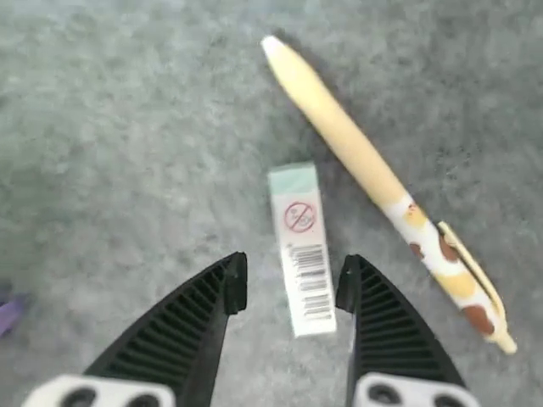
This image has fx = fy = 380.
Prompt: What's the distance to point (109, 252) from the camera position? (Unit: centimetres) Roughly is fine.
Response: 15 cm, roughly.

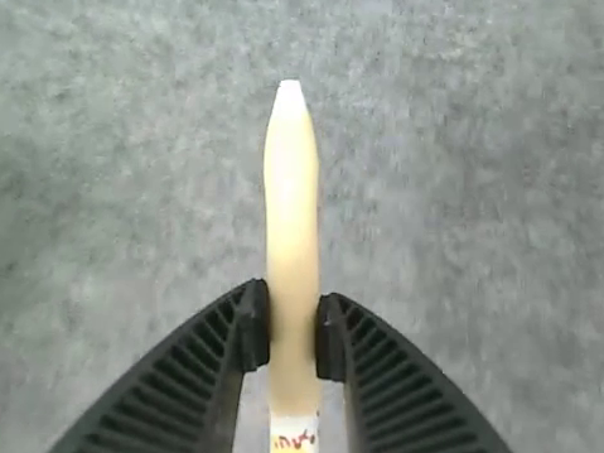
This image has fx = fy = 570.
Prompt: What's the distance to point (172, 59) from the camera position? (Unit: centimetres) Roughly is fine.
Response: 22 cm, roughly.

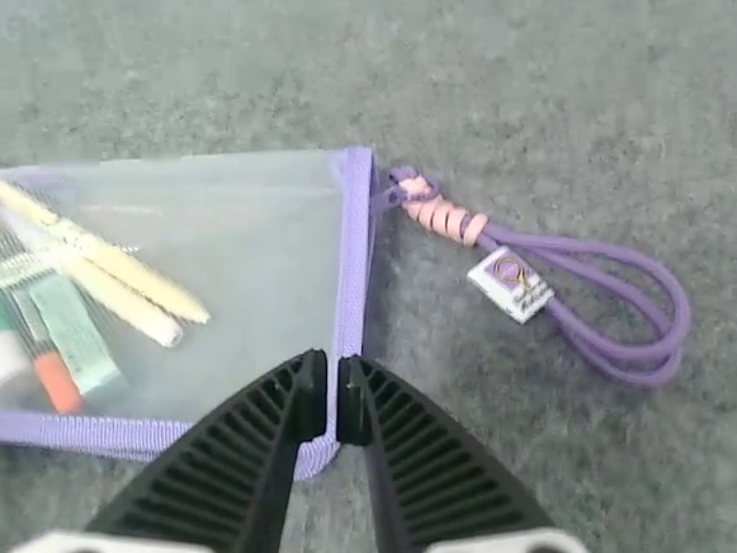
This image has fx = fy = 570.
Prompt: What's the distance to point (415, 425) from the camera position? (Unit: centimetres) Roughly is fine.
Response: 10 cm, roughly.

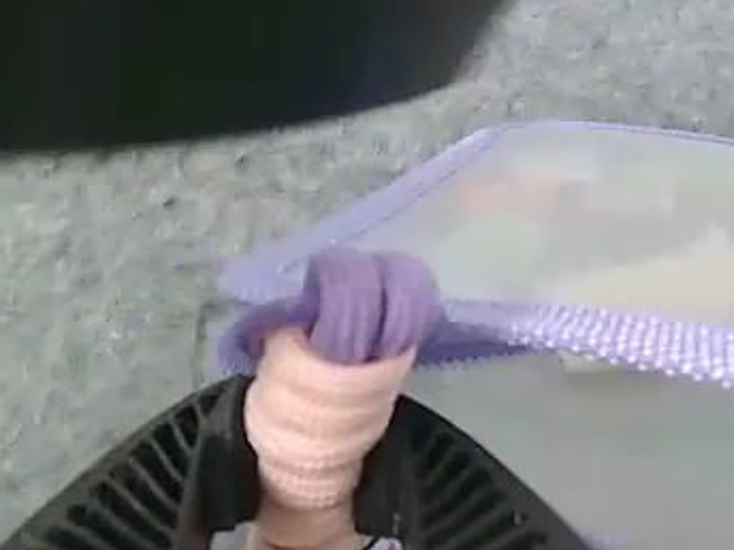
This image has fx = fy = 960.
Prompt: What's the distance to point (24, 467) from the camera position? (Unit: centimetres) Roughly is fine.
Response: 28 cm, roughly.

